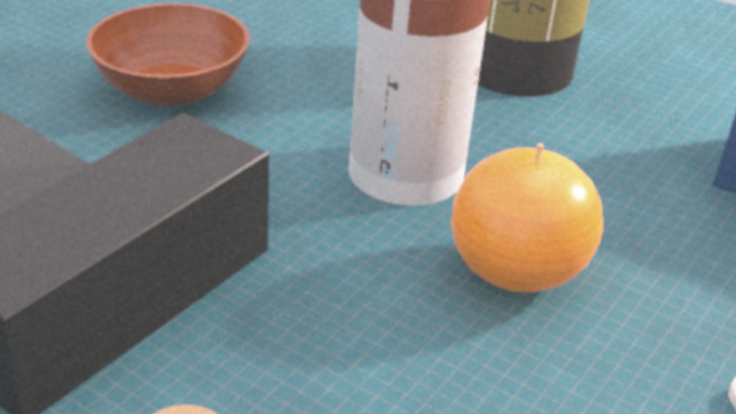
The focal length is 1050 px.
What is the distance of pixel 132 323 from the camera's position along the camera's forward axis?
0.470 meters

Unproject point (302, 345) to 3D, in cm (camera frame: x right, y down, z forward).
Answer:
(-3.1, 6.5, 48.9)

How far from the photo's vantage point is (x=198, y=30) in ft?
2.291

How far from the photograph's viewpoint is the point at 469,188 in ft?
1.677

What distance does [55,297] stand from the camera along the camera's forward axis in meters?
0.419

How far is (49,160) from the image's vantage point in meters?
0.586

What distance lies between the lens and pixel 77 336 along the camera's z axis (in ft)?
1.446

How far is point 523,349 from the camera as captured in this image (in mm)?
498

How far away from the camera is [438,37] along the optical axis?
0.528 metres

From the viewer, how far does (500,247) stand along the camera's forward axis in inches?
19.52

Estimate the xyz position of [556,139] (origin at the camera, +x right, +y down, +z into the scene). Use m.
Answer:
(0.115, -0.041, 0.654)

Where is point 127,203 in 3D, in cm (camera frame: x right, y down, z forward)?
(-10.9, -0.2, 46.6)
